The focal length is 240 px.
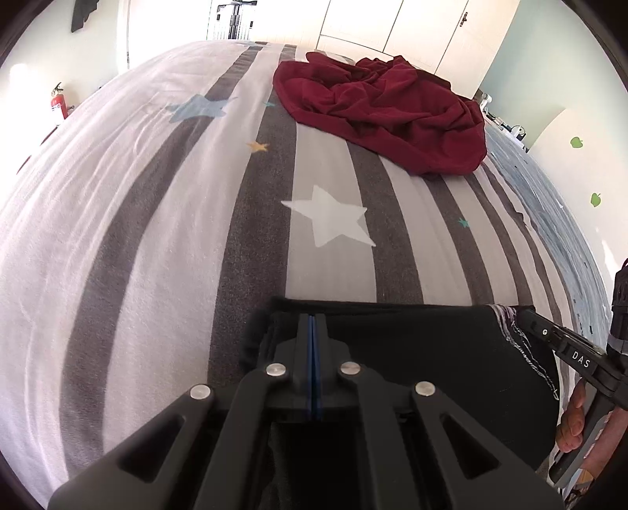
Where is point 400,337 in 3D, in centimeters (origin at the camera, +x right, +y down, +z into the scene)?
(4.9, 4.4, 11.7)

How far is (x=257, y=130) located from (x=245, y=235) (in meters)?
0.138

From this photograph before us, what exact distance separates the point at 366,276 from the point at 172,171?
0.171 meters

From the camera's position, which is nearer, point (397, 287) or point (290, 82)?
point (397, 287)

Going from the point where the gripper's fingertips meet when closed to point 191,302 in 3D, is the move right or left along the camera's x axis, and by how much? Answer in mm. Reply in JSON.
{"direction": "left", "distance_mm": 63}

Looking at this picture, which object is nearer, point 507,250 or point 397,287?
point 397,287

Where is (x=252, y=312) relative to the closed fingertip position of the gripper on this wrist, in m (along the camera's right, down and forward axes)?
(-0.029, -0.005, -0.007)

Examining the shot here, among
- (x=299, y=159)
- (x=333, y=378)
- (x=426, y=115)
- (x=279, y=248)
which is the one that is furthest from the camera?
(x=426, y=115)

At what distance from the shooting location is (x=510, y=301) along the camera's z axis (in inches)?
7.00

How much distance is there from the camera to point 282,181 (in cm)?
18.3

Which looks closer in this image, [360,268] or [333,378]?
[333,378]

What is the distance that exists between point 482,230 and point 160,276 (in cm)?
31.1

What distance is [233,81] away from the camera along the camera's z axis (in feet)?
0.983

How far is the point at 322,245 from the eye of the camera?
158 millimetres

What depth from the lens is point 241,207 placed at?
0.160 meters

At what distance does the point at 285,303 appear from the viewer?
0.129 meters

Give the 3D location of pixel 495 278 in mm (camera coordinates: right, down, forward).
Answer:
(191, 24, 189)

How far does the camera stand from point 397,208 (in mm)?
202

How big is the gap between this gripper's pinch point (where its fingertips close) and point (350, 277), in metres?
0.039

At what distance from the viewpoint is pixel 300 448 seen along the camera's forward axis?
0.080m

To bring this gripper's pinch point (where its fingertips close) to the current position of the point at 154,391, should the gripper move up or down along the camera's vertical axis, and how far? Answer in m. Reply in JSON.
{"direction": "down", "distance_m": 0.033}

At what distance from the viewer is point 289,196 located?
0.578 ft

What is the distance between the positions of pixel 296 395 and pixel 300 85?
369 millimetres

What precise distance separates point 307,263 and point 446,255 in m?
0.127

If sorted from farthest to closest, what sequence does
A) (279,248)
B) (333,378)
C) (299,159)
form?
(299,159) > (279,248) > (333,378)

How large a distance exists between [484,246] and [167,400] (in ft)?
0.985

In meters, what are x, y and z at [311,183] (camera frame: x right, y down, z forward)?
(0.002, -0.059, 0.191)
